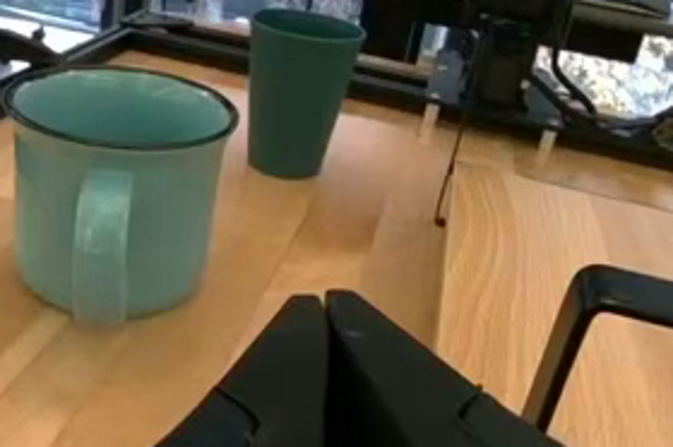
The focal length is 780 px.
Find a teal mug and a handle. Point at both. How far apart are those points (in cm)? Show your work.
Teal mug: at (140, 222), depth ≈ 35.1 cm
Handle: at (109, 183), depth ≈ 33.2 cm
Difference across the image ≈ 2.0 cm
Depth difference = 35.1 − 33.2 = 1.9 cm
Total distance = √(difference across the image² + depth difference²) = √(2.0² + 1.9²) = 2.8 cm
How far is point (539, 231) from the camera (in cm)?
44.4
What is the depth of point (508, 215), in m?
0.458
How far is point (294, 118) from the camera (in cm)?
54.6
